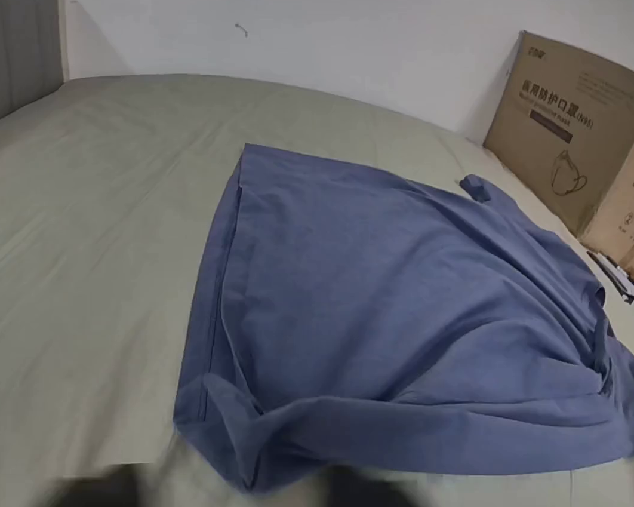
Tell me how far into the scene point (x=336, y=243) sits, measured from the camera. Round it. Roughly 34 cm.
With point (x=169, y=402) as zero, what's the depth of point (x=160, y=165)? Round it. Something like 24 cm.
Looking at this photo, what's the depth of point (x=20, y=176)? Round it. Its depth is about 33 cm.
